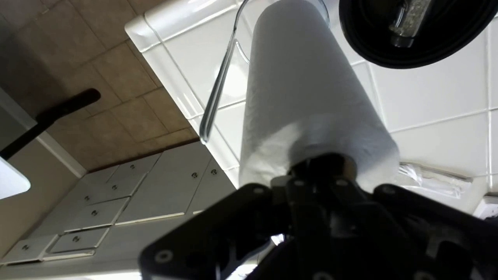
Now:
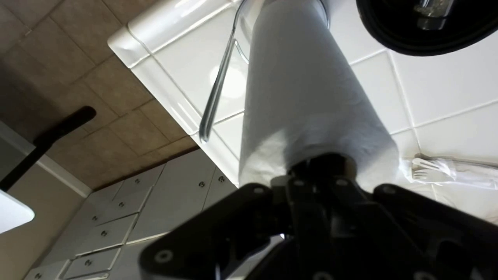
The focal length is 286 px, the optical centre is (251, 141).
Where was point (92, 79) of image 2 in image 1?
[101, 63]
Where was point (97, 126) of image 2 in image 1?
[99, 109]
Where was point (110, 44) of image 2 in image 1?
[127, 29]
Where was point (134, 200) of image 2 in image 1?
[127, 184]
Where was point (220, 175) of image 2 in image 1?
[213, 169]
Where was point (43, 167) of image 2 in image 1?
[42, 143]
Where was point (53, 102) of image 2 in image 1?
[60, 81]
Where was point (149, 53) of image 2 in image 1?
[160, 41]
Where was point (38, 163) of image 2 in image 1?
[37, 139]
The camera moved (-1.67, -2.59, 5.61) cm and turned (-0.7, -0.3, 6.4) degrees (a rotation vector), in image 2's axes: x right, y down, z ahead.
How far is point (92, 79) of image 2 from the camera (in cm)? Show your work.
Same point in image 1: (101, 63)
Lens distortion: small
Corrected for the turn = (101, 63) rotated by (0.7, 0.3, -6.4) degrees = (95, 77)
Parallax in x = 95 - 92 = 3 px, too small to triangulate
Estimated depth: about 163.7 cm
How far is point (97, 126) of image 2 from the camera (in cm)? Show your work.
Same point in image 1: (99, 109)
Lens distortion: small
Corrected for the turn = (99, 109) rotated by (0.7, 0.3, -6.4) degrees = (98, 123)
Parallax in y = 123 - 126 = -3 px, too small to triangulate
Estimated depth: about 189.6 cm
